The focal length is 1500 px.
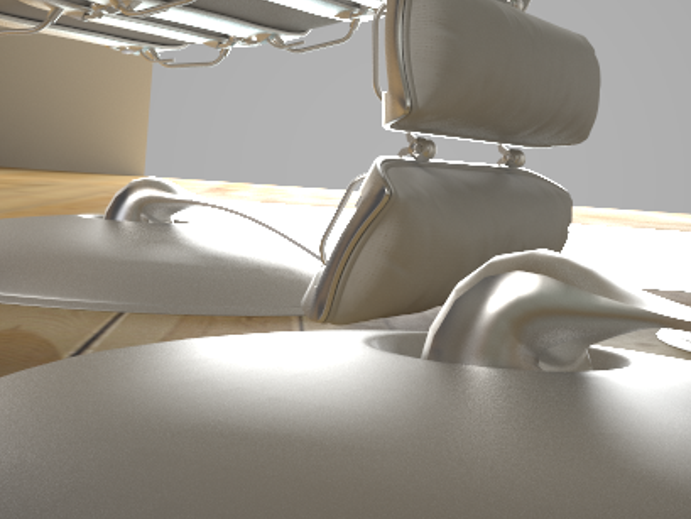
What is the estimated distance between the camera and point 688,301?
1.81 m

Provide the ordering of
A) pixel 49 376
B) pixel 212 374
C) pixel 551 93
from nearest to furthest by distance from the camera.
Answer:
pixel 212 374, pixel 49 376, pixel 551 93

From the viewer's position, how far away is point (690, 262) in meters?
2.70

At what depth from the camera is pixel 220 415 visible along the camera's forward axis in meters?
0.52

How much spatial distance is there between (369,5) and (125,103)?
549 centimetres

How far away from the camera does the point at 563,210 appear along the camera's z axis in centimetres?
159

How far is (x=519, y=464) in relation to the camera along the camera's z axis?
473mm

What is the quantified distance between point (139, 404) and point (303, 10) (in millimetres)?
1084

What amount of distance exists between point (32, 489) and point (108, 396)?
8 centimetres

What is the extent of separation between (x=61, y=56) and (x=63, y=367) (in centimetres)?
645

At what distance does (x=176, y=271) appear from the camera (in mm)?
1346

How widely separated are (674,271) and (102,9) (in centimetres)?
130

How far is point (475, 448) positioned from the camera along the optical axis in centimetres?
48

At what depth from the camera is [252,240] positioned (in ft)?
4.90

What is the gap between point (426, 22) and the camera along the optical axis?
1.14m

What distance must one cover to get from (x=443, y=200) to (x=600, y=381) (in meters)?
0.68

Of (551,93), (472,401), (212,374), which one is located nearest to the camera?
(472,401)

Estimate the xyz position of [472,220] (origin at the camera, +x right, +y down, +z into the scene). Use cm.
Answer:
(11, -3, 129)

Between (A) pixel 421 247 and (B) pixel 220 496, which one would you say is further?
(A) pixel 421 247

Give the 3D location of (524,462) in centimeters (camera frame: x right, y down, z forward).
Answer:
(6, 6, 47)

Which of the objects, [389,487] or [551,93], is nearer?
[389,487]

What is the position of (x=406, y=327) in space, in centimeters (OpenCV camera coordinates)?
(5, 6, 132)

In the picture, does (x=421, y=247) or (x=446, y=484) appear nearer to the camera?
(x=446, y=484)
